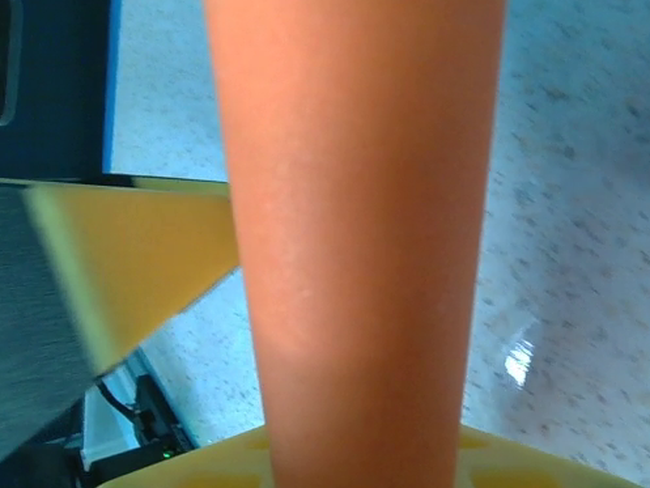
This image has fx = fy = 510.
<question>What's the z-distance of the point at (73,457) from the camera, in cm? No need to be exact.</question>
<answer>The point at (73,457) sits about 37cm away.</answer>
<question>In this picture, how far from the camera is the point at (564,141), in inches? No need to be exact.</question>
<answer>Somewhere near 6in.</answer>
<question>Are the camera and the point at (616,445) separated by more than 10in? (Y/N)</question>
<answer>N</answer>
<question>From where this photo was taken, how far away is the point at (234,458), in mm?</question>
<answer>Maybe 72mm.</answer>
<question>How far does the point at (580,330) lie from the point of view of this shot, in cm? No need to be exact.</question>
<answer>Roughly 16cm.</answer>
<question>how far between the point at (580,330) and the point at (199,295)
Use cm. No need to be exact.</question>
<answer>Close to 12cm.</answer>
